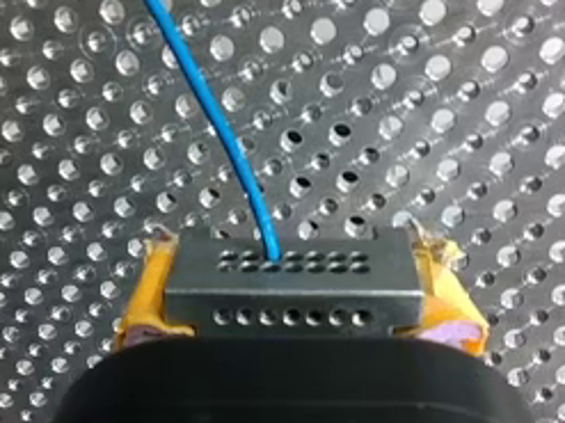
Compute the norm of the vector from the grey connector near (289,275) to point (552,373). (Unit: mm) -> 224 mm.
Give me the range from the camera to the grey connector near (289,275). (Unit: mm) -> 114 mm.
From the camera, how far is the perforated bench near (550,78), in mm? -> 249 mm.
What is the depth value of point (239,355), in mm? -> 85 mm.
Compute the norm of the vector from point (239,355) to the perforated bench near (550,78). (Unit: mm) -> 204 mm.
Is point (197,360) further back in the scene than point (552,373)? -> No.
Along the viewing direction, how far away is point (108,8), in mm? -> 273 mm.
How far back from the lens is point (561,346), in mm? -> 290 mm.
